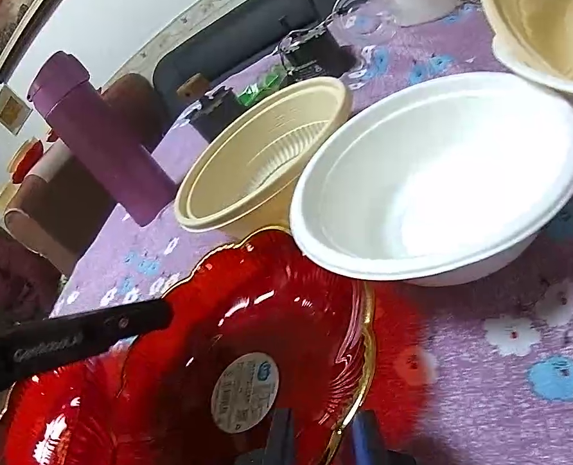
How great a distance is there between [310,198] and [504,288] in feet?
0.31

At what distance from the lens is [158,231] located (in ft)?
1.30

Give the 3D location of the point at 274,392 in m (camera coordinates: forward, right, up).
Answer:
(0.167, -0.006, -0.071)

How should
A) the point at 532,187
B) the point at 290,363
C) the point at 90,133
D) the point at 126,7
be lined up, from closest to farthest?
the point at 532,187, the point at 290,363, the point at 90,133, the point at 126,7

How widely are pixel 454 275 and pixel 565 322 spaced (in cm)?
4.8

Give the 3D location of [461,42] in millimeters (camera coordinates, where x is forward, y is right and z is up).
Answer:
(315, 155, 187)

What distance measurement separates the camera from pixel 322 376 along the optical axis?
158mm

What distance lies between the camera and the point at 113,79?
190.9cm

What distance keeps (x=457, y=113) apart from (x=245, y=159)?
190mm

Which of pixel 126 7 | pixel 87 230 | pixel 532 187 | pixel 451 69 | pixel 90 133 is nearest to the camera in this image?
pixel 532 187

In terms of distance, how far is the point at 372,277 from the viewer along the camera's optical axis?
12.8 centimetres

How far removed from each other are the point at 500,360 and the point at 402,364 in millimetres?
40

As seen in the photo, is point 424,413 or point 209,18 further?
point 209,18

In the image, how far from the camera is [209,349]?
0.690ft

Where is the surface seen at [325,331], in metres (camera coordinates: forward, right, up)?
(0.173, 0.017, -0.045)

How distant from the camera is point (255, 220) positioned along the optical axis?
0.22 meters

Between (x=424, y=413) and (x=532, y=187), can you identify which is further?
(x=532, y=187)

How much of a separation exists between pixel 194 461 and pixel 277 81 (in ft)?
1.32

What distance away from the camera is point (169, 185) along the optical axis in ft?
1.42

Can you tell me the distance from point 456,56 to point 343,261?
26.3cm

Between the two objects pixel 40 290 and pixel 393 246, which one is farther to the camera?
pixel 40 290

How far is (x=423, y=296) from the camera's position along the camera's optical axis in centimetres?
16.1

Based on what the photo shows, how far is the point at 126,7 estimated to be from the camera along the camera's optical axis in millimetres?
1614
